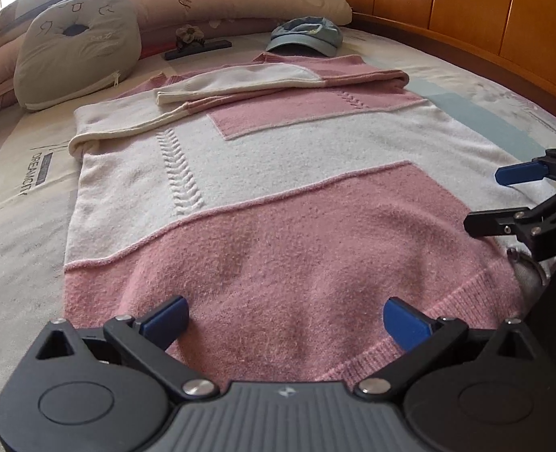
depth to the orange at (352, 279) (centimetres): not found
wooden headboard position in the image: (491, 9)
